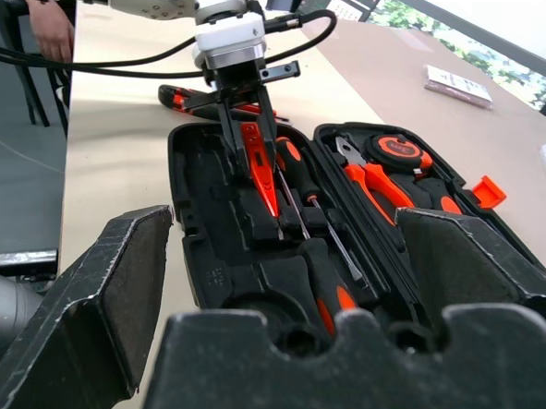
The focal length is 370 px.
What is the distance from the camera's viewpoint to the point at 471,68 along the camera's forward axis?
84.9 cm

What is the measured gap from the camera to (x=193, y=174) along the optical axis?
1.057 feet

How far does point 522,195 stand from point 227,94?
15.45 inches

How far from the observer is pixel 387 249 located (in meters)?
0.28

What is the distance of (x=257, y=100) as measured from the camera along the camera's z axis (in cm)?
31.1

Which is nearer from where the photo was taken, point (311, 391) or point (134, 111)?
point (311, 391)

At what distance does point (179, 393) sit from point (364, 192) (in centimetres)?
29.8

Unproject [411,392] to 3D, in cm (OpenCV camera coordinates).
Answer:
(1.6, 2.1, 4.1)

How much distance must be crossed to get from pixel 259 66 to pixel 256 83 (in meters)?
0.01

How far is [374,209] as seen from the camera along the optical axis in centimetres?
30.8

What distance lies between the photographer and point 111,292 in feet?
0.20

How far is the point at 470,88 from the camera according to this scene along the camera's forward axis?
67.1 cm

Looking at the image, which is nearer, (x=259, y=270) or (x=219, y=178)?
(x=259, y=270)

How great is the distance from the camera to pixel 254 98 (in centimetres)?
31.2

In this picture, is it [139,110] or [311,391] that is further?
[139,110]

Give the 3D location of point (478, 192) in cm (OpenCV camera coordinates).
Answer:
(20.9, -1.2, 37.4)

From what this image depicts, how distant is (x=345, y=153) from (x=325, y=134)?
0.03 meters

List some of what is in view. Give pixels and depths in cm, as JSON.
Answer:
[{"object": "orange-and-black handle", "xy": [169, 96], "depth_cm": 38.6}]
